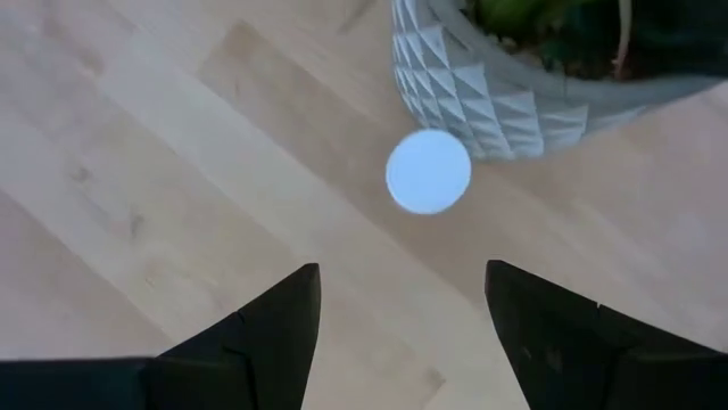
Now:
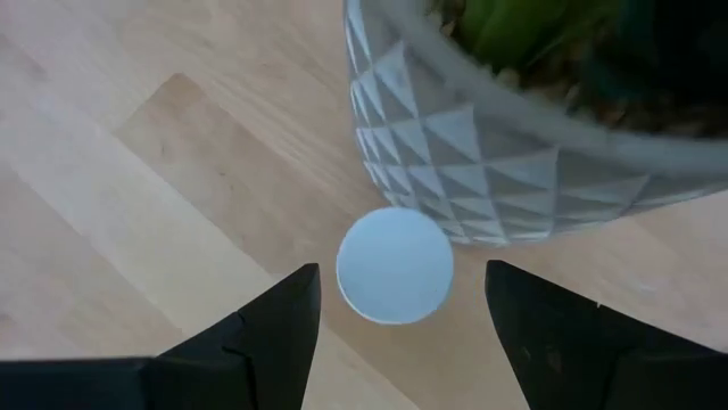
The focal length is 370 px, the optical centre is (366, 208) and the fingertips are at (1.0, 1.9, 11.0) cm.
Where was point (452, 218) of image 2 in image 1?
[471, 136]
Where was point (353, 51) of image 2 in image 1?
[402, 19]
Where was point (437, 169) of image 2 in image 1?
[460, 101]
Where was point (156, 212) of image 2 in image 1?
[237, 139]
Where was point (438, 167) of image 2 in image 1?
[461, 101]
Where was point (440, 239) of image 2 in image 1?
[462, 152]
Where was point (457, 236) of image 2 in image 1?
[476, 150]
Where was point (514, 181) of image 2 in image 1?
[511, 110]
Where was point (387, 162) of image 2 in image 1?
[422, 95]
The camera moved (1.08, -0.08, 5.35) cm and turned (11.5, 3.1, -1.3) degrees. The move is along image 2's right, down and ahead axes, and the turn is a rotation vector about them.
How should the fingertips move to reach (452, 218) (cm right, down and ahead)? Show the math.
Match in image 1: (471, 136)
Lens distortion: small
Without the rotation = (471, 136) rotated by (-11.5, -3.1, 1.3) degrees = (449, 214)
Shift in y = 214 − 218 = -4 px, too small to triangulate
Estimated depth ≈ 13.7 cm
Right of the camera = (x − centre x) × depth / focal length = (452 − 366) × 13.7 / 370 = 3.2 cm
Down from the camera = (y − centre y) × depth / focal length = (218 − 208) × 13.7 / 370 = 0.4 cm
Offset = (right, down, depth) − fingertips = (3.2, 0.4, 13.7) − (1.0, 1.9, 11.0) = (2.2, -1.5, 2.7) cm
Between the fingers? no
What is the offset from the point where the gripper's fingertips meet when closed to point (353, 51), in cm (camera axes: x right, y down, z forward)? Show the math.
Match in image 1: (402, 19)
Lens distortion: small
Without the rotation = (402, 19) rotated by (-11.5, -3.1, 1.3) degrees = (383, 106)
Shift in y = 106 − 51 = 55 px
Pixels from centre = 106 − 208 = -102 px
Depth = (focal length × move down − pixels from centre × move ahead) / shift = (370 × (-0.08) − (-102) × 5.35) / 55 = (-29.6 − (-545.7)) / 55 = 516.1 / 55 = 9.4 cm
Right of the camera = (x − centre x) × depth / focal length = (353 − 366) × 9.4 / 370 = -0.3 cm
Down from the camera = (y − centre y) × depth / focal length = (51 − 208) × 9.4 / 370 = -4.0 cm
Offset = (right, down, depth) − fingertips = (-0.3, -4.0, 9.4) − (1.0, 1.9, 11.0) = (-1.3, -5.9, -1.6) cm
Between the fingers? no
